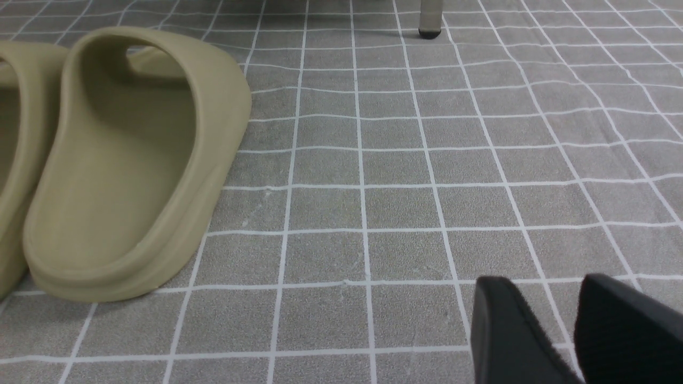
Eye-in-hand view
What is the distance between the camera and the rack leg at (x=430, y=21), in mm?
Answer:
476 millimeters
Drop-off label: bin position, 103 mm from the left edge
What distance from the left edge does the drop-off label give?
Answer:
103 mm
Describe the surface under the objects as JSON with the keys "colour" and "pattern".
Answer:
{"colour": "grey", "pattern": "white grid lines"}
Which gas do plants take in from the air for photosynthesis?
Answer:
Carbon dioxide
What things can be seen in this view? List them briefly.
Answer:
Beige open bins, a light-coloured leg with a dark foot, black gripper fingers
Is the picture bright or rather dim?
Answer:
Rather dim
